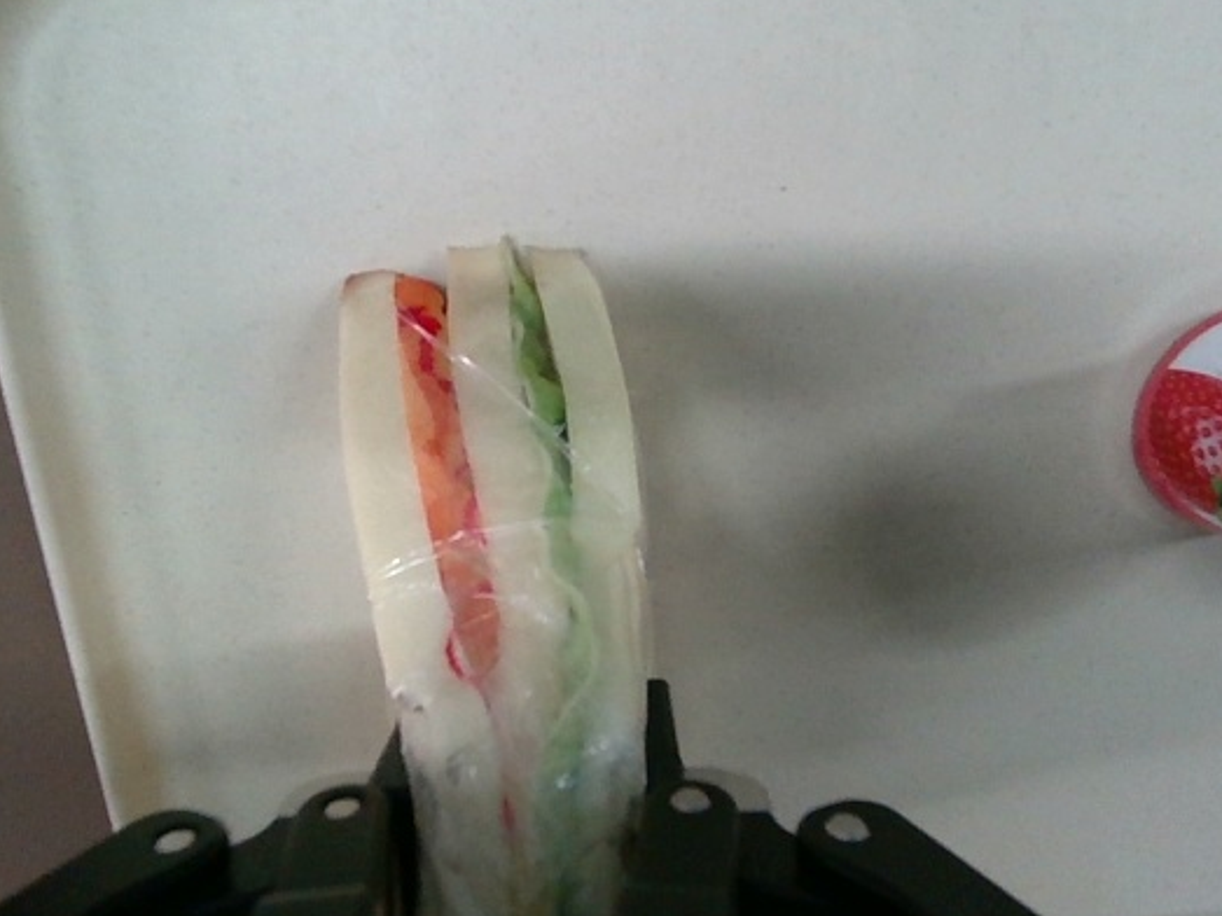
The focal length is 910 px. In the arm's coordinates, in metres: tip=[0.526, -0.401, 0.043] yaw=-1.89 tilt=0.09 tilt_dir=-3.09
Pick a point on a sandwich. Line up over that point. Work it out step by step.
Sandwich: pixel (498, 566)
Going straight down, the gripper lands at: (531, 684)
Offset right in the image ≈ -0.003 m
Offset up in the image ≈ 0.038 m
Image right, in the arm's axes = (cos(yaw), sin(yaw)) = (cos(-1.89), sin(-1.89)) = (-0.314, -0.949)
Image up, in the arm's axes = (-sin(yaw), cos(yaw)) = (0.949, -0.314)
Move = offset right * image right + offset up * image up = -0.003 * (-0.314, -0.949) + 0.038 * (0.949, -0.314) = (0.037, -0.009) m
Target = tip + move = (0.526, -0.401) + (0.037, -0.009) = (0.563, -0.410) m
Distance to move = sqrt(0.037^2 + (-0.009)^2) = 0.038 m
Lined up before the move (within 0.02 m)? 0.038 >= 0.02, so no
